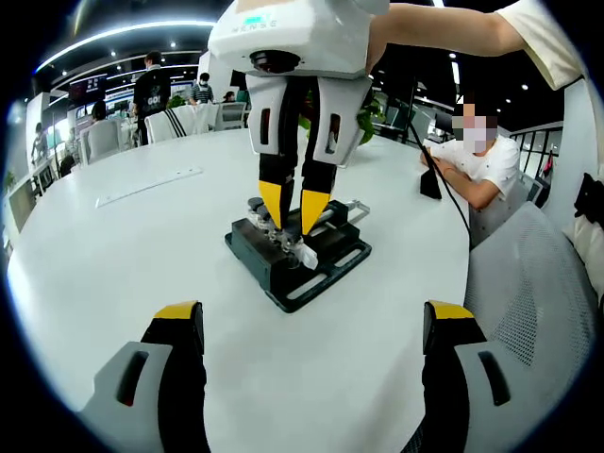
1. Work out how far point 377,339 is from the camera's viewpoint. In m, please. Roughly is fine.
0.16 metres.
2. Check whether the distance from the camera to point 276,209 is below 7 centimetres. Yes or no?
no
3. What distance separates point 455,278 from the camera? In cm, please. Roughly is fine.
Its depth is about 23 centimetres.
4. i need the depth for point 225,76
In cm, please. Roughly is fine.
Approximately 376 centimetres.
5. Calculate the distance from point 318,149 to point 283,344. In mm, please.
158 millimetres
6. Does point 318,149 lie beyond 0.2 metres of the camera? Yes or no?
no
